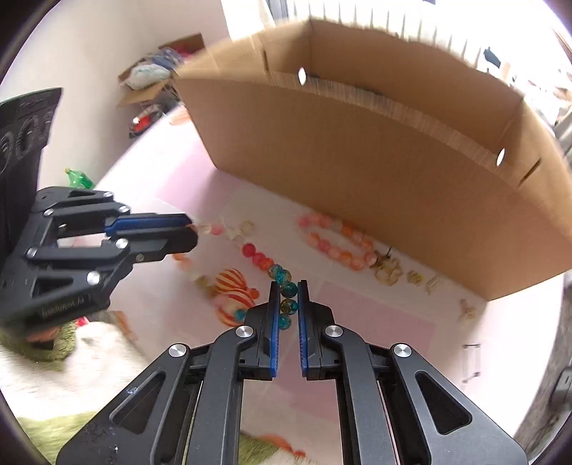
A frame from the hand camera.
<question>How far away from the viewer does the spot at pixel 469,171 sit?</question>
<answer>Approx. 6.8 centimetres.</answer>
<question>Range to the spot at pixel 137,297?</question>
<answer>Approx. 17.0 centimetres.</answer>
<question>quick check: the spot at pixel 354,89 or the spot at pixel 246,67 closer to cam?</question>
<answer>The spot at pixel 246,67.</answer>
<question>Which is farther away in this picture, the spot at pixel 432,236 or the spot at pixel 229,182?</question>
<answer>The spot at pixel 229,182.</answer>
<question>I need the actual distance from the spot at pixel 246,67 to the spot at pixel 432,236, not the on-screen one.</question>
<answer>Approx. 23.4 centimetres.</answer>
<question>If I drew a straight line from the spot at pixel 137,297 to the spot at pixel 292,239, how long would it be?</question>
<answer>Approx. 16.3 centimetres.</answer>
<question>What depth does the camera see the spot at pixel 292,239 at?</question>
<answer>Approx. 17.6 centimetres.</answer>
